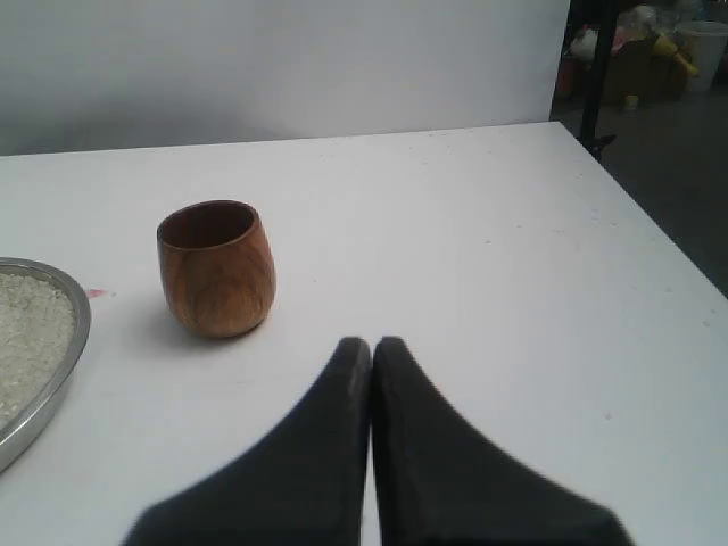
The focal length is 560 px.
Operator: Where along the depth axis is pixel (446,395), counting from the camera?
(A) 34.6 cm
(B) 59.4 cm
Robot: (A) 34.6 cm
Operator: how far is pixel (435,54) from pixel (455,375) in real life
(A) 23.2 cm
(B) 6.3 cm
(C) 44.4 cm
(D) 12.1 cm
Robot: (C) 44.4 cm
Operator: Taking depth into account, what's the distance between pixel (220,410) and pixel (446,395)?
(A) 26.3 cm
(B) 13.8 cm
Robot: (B) 13.8 cm
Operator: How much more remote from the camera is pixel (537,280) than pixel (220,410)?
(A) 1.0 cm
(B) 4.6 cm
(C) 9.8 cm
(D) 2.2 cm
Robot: (C) 9.8 cm
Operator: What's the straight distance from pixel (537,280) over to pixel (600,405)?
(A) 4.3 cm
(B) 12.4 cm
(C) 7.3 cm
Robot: (B) 12.4 cm
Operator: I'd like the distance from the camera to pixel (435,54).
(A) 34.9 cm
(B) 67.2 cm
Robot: (B) 67.2 cm
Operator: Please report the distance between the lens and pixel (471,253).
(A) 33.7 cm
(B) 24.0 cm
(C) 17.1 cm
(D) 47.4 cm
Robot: (D) 47.4 cm
